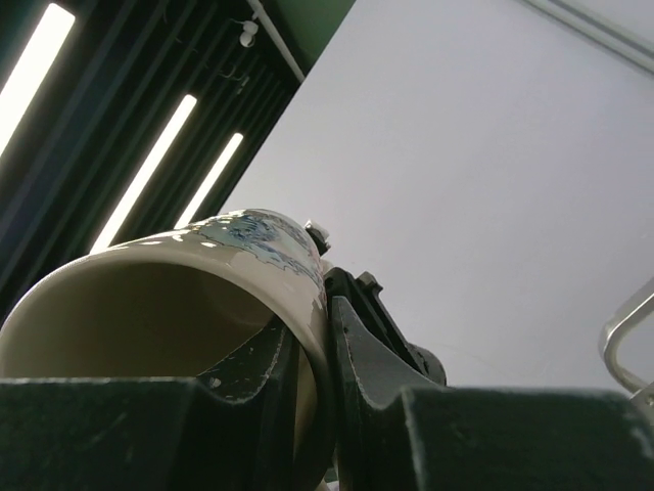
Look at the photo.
If I'm looking through this camera, how far away is the spot at x=394, y=29?
1) 1.209 meters 2) 0.732 meters
=> 2
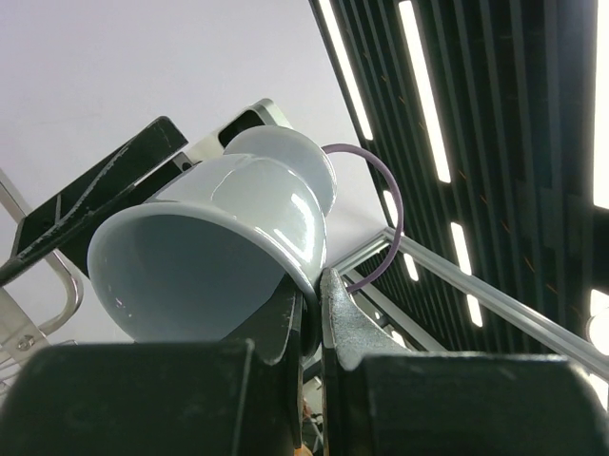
If I'm looking through this camera, how far away is the spot at x=559, y=24?
1) 2.770 meters 2) 5.417 meters 3) 10.594 meters 4) 1.417 meters
=> 4
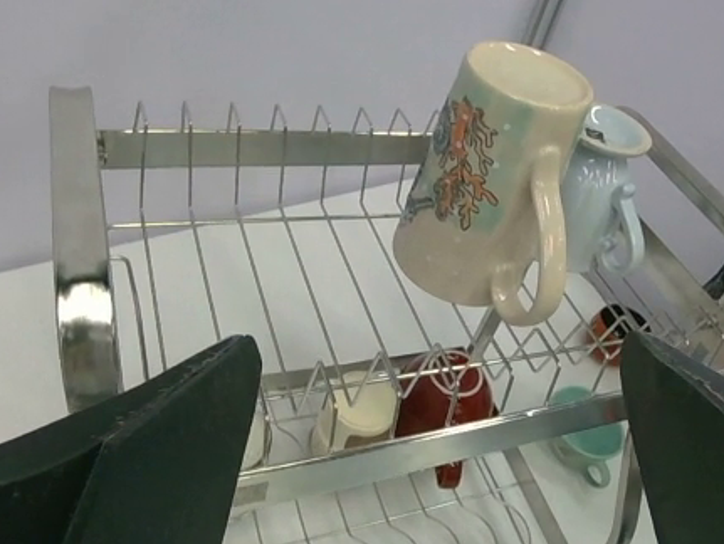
If I'm looking through this camera, how far away is the spot at x=546, y=217?
1) 0.242 meters 2) 0.342 meters
=> 2
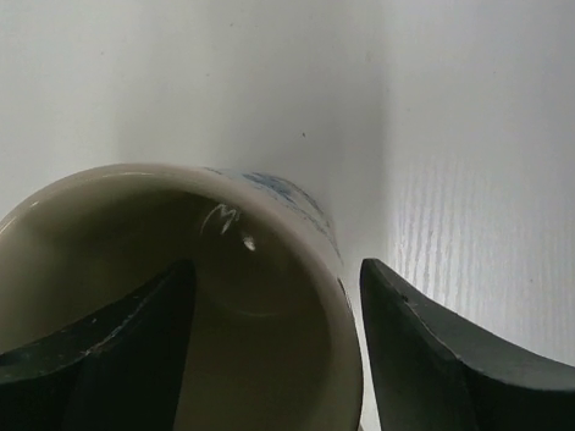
If I'm looking through this camera, how far away is the spot at x=54, y=14?
1) 1.007 meters 2) 0.381 meters 3) 0.619 meters 4) 0.234 meters
=> 4
